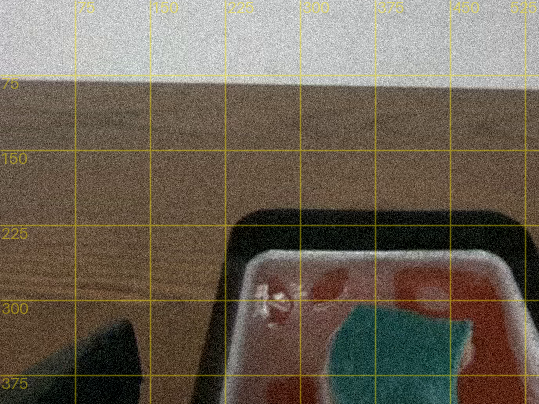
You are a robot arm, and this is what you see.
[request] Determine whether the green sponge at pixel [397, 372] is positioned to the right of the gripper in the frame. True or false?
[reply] true
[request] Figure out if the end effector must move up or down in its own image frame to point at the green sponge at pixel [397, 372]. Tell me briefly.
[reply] Should be down.
